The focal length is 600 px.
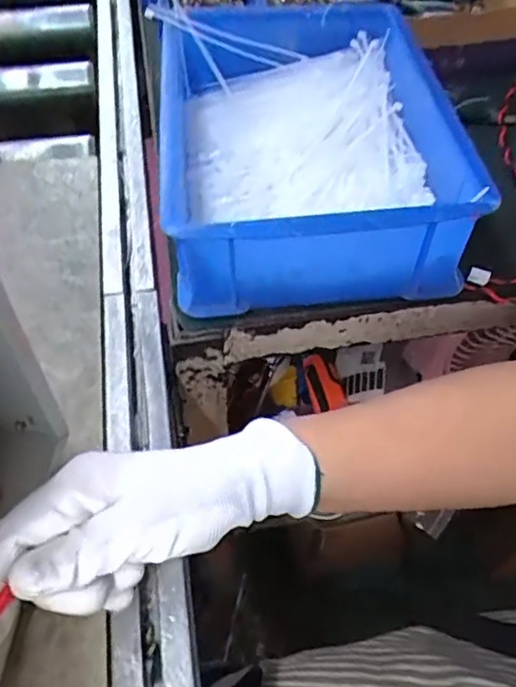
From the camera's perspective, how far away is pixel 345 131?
48.7cm

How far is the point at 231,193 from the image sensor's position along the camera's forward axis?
1.476 feet

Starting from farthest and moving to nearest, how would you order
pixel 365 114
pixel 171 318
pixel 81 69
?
pixel 81 69 > pixel 365 114 > pixel 171 318

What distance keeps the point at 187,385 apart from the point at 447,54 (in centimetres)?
42.5

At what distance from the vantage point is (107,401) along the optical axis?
0.391 metres

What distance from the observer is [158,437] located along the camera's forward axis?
0.380 m

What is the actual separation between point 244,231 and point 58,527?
19.0 centimetres

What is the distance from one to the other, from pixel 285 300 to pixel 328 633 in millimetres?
784

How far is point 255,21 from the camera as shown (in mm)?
557

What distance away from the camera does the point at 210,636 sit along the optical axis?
3.294ft

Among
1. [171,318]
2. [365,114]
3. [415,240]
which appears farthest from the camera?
[365,114]

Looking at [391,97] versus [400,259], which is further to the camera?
[391,97]

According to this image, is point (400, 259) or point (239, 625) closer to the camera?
point (400, 259)

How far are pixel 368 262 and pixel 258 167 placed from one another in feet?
0.417

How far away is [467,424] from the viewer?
337 mm

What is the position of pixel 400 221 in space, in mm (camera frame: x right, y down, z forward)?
(84, -72, 358)

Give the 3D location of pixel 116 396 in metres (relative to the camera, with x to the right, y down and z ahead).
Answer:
(-0.093, 0.035, 0.392)

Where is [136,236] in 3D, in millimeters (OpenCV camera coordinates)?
(-99, -87, 489)

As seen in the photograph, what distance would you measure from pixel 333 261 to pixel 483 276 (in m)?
0.129

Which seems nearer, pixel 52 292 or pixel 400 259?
pixel 400 259

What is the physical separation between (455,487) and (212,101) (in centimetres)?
39.1

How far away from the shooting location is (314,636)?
3.288 ft

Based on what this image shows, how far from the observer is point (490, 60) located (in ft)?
2.122
